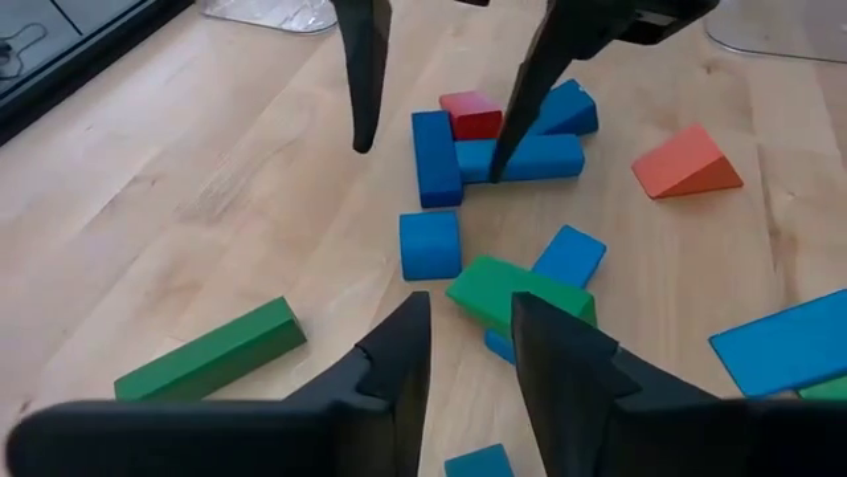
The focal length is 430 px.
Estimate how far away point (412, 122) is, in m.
0.28
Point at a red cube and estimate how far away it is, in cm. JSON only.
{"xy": [470, 113], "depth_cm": 26.4}
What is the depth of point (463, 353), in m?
0.20
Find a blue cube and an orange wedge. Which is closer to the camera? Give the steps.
Blue cube: at (430, 245), depth ~ 21.7 cm
Orange wedge: at (686, 162), depth ~ 24.2 cm
Comparison: 21.7 < 24.2
Answer: blue cube
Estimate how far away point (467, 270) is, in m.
0.21
